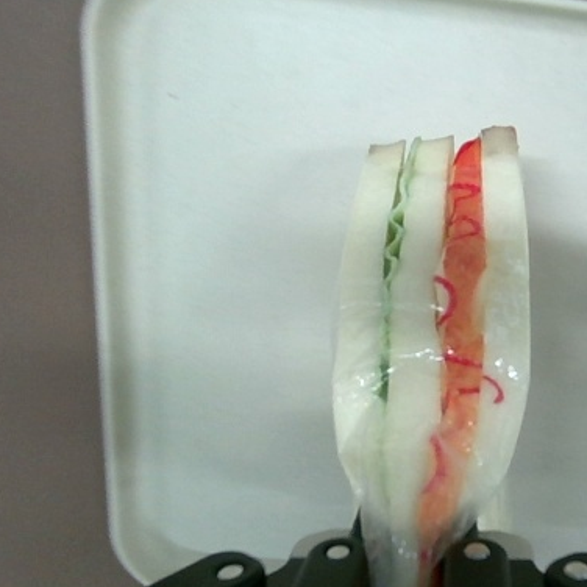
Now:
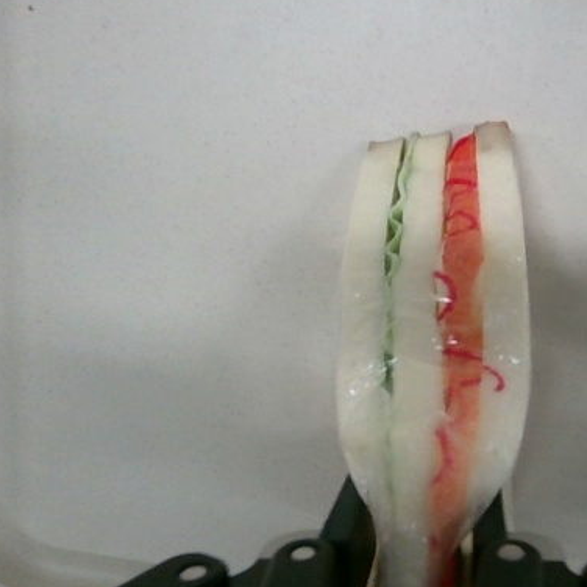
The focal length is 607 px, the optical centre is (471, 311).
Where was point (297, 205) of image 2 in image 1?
hidden
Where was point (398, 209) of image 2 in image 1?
moved
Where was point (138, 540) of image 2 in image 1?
[264, 540]
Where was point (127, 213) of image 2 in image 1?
[251, 259]
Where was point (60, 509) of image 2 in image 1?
[196, 518]
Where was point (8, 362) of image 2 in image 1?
[150, 394]
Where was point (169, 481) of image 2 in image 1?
[291, 487]
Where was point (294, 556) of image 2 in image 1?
on the gripper
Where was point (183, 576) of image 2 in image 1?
on the gripper
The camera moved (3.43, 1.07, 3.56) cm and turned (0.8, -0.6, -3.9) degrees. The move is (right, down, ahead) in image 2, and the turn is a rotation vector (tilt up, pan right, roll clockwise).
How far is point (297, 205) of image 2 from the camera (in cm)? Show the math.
Match in image 1: hidden, so can't triangulate
Depth by eye ≈ 20.4 cm
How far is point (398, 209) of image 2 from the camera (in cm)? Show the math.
Match in image 1: it moved, so can't triangulate
Depth by eye ≈ 15.7 cm
